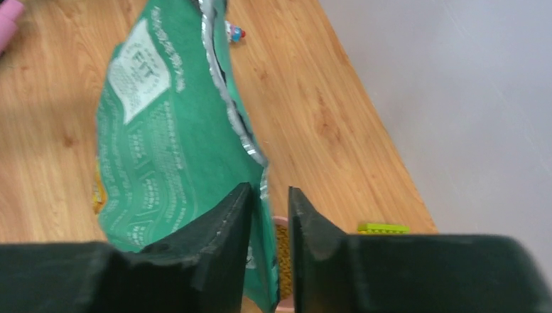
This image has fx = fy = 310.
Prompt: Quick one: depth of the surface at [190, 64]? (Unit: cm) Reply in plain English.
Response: The camera sees the surface at [190, 64] at a depth of 18.4 centimetres.

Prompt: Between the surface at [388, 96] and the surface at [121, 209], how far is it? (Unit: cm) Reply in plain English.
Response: The straight-line distance between the surface at [121, 209] and the surface at [388, 96] is 57.9 centimetres.

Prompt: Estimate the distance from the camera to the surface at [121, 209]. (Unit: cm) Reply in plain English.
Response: The surface at [121, 209] lies at roughly 24.8 centimetres from the camera.

